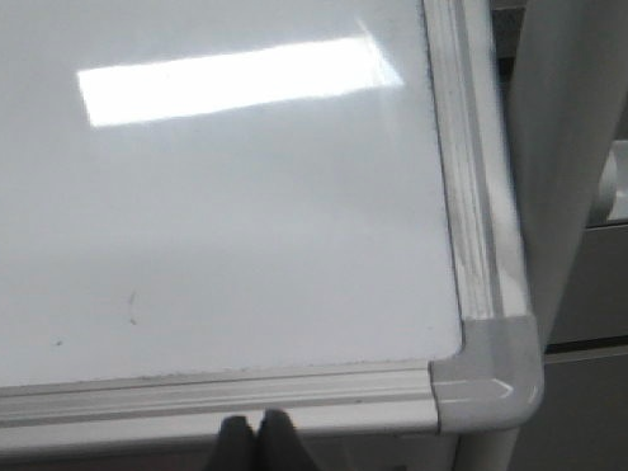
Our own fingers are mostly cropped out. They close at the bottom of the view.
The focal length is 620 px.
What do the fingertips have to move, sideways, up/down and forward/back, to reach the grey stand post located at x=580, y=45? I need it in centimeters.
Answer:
right: 7.8, then up: 7.3, then forward: 6.3
